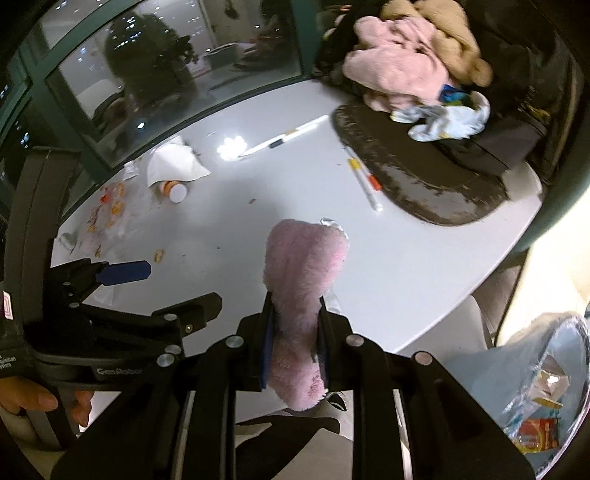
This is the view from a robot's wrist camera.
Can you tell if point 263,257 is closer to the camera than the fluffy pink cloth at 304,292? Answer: No
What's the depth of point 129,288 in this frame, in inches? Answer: About 14.0in
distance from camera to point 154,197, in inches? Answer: About 17.1in
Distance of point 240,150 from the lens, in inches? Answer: About 19.1in
